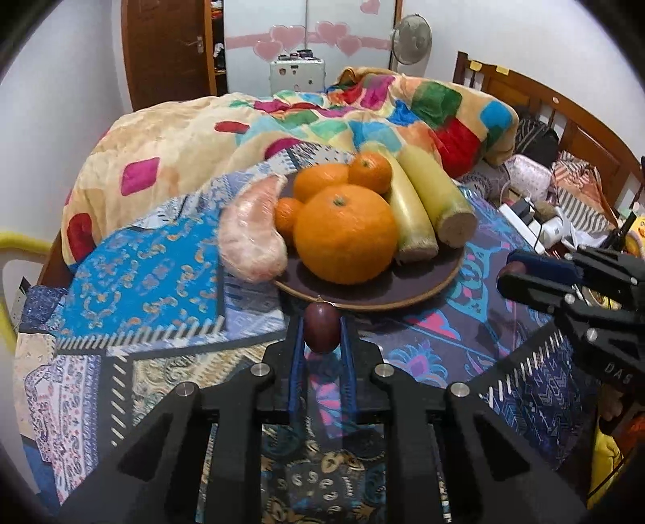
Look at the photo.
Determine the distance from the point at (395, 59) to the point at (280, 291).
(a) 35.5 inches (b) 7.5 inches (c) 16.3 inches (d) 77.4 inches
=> (d) 77.4 inches
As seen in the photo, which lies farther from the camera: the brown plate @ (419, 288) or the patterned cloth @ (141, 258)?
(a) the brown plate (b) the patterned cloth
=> (b) the patterned cloth
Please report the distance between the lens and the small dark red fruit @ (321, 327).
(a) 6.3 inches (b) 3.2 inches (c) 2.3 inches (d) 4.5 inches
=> (d) 4.5 inches
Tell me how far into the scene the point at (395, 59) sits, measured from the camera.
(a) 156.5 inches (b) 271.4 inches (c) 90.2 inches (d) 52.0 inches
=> (d) 52.0 inches
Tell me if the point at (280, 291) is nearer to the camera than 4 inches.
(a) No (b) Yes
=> (a) No
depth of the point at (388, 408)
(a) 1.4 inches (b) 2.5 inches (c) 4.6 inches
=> (b) 2.5 inches
